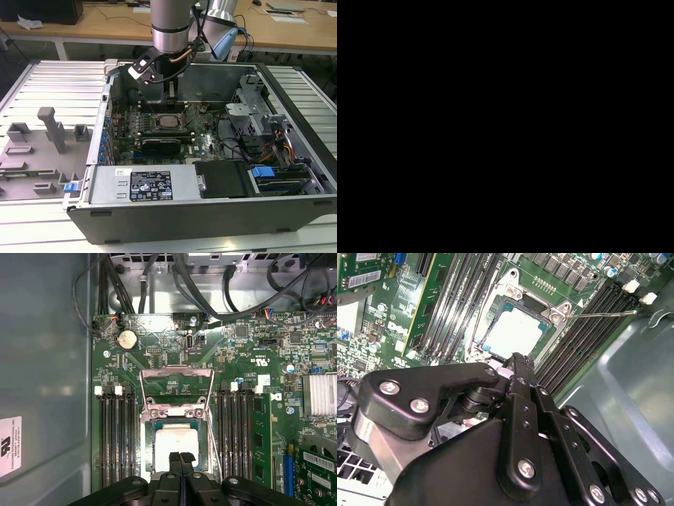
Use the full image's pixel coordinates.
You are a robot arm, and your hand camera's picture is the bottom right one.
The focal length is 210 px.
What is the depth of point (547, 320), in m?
0.194
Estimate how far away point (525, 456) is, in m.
0.066
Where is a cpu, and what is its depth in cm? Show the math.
Location: (516, 332)
Endpoints: (501, 356), (527, 314)
Apparent size = √((527 - 501)² + (356 - 314)²) = 49 px
Actual size ≈ 4.8 cm
Distance = focal length × actual size / apparent size = 210 × 4.8 / 49 = 20.6 cm
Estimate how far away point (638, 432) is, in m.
0.150
